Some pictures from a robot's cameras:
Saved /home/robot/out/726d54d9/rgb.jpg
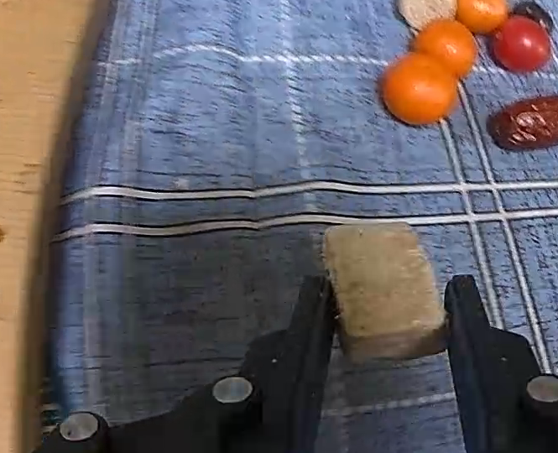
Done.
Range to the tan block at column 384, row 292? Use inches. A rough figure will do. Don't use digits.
four inches
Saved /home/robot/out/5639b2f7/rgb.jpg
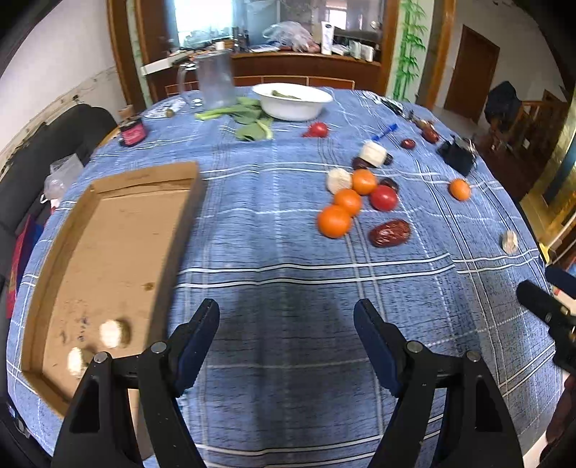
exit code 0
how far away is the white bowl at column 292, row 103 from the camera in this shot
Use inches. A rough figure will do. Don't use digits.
thirteen inches
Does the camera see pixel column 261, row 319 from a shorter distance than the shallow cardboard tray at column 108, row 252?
yes
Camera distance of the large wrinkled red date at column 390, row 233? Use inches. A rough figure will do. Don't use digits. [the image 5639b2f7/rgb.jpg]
eight inches
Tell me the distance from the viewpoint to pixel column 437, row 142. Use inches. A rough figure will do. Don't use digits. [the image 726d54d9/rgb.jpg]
nine inches
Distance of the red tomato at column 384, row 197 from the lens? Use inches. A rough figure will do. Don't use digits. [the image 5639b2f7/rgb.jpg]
nine inches
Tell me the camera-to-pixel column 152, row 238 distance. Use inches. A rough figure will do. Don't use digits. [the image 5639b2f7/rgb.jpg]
eight inches
